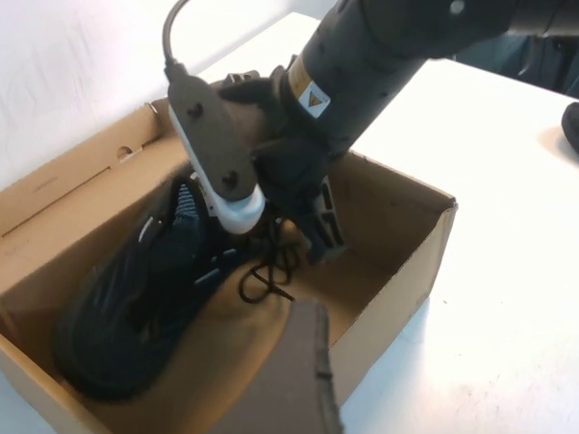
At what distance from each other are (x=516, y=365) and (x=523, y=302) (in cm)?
7.1

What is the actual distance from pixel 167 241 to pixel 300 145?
14.5 centimetres

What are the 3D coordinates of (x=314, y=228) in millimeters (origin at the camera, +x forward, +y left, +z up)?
(364, -16, -7)

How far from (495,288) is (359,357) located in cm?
18.6

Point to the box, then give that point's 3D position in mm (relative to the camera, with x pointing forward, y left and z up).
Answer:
[390,290], at (438, -76, -55)

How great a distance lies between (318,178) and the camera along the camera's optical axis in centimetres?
36.1

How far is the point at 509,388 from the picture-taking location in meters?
0.491

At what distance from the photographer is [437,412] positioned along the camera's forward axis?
1.563ft

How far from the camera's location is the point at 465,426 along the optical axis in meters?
0.467

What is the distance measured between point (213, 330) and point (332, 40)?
31.8 cm

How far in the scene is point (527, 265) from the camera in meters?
0.586

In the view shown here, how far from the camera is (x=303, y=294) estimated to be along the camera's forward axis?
1.857 feet

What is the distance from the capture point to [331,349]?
38.7 centimetres

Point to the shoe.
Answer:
(141,290)

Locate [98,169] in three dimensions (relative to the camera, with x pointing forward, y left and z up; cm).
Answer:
(69.6, 22.7, 5.7)

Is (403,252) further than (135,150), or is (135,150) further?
(135,150)

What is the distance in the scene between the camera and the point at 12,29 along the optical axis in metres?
0.598

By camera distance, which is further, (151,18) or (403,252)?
(151,18)

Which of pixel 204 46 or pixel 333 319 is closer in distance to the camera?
pixel 333 319
